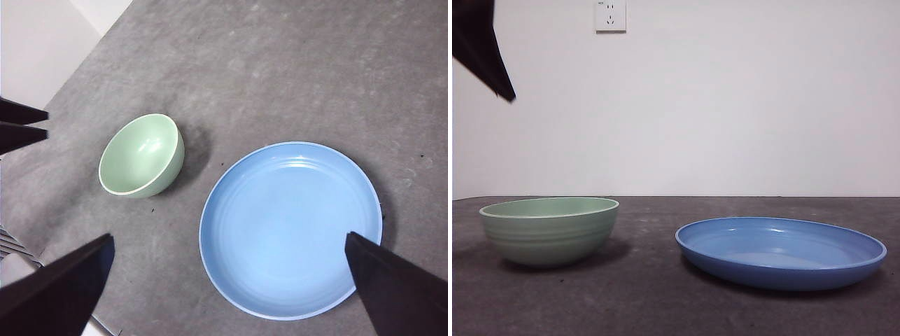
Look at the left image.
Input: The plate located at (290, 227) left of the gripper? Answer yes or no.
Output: no
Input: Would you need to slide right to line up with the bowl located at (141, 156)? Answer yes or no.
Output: no
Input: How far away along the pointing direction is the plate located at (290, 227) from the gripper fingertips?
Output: ~20.0 cm
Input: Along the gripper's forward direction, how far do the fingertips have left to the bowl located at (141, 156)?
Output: ~37.3 cm
